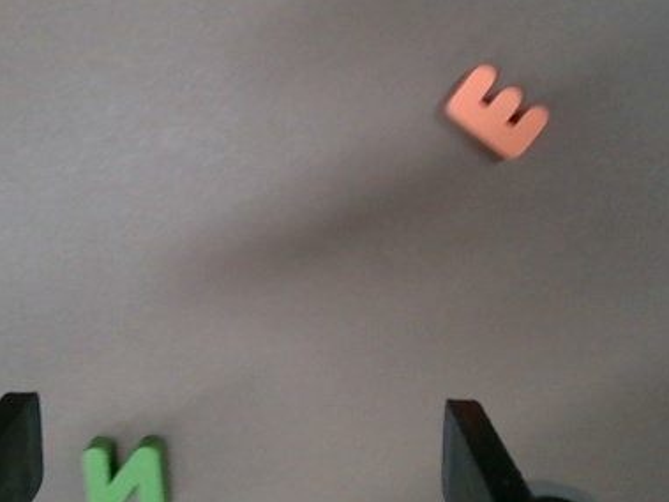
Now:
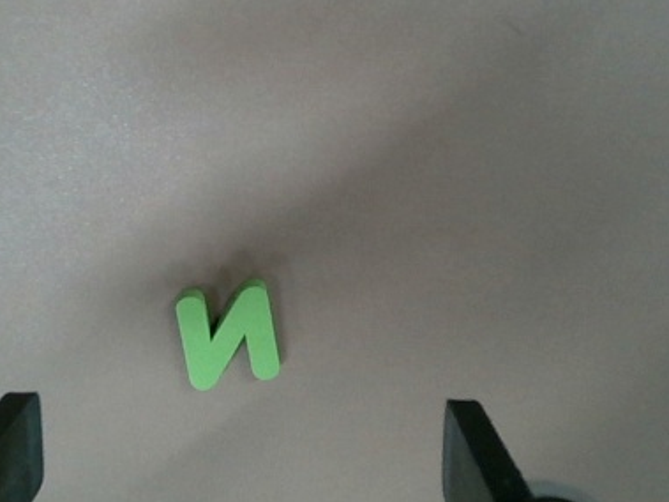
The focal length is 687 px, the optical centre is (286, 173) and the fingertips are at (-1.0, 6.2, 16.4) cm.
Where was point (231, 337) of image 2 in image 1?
[127, 484]
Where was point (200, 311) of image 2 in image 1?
[102, 460]
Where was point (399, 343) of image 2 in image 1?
out of view
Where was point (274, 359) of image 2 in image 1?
out of view
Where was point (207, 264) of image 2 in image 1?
[114, 420]
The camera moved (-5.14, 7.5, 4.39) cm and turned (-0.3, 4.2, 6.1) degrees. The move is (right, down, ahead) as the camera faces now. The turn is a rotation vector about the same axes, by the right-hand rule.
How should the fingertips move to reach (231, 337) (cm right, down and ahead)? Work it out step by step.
Match in image 1: (127, 484)
Lens distortion: small
With the camera's turn undone = (127, 484) rotated by (0.3, -4.2, -6.1) degrees = (108, 503)
Disparity in y = 503 - 337 = 166 px
Pixels from centre = 503 - 173 = 330 px
Depth = (focal length * move down - pixels from centre * move ahead) / disparity = (687 * 7.5 - 330 * 4.39) / 166 = (5152.5 - 1448.7) / 166 = 3703.8 / 166 = 22.3 cm
Right of the camera = (x - centre x) * depth / focal length = (231 - 286) * 22.3 / 687 = -1.8 cm
Down from the camera = (y - centre y) * depth / focal length = (337 - 173) * 22.3 / 687 = 5.3 cm
Offset = (right, down, depth) - fingertips = (-1.8, 5.3, 22.3) - (-1.0, 6.2, 16.4) = (-0.8, -0.9, 5.9) cm
Between the fingers? no
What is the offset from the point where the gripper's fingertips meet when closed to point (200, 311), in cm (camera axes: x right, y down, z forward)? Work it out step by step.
Match in image 1: (102, 460)
Lens distortion: small
With the camera's turn undone = (102, 460) rotated by (0.3, -4.2, -6.1) degrees = (80, 483)
Disparity in y = 483 - 311 = 172 px
Pixels from centre = 483 - 173 = 310 px
Depth = (focal length * move down - pixels from centre * move ahead) / disparity = (687 * 7.5 - 310 * 4.39) / 172 = (5152.5 - 1360.9) / 172 = 3791.6 / 172 = 22.0 cm
Right of the camera = (x - centre x) * depth / focal length = (200 - 286) * 22.0 / 687 = -2.8 cm
Down from the camera = (y - centre y) * depth / focal length = (311 - 173) * 22.0 / 687 = 4.4 cm
Offset = (right, down, depth) - fingertips = (-2.8, 4.4, 22.0) - (-1.0, 6.2, 16.4) = (-1.8, -1.8, 5.6) cm
Between the fingers? no
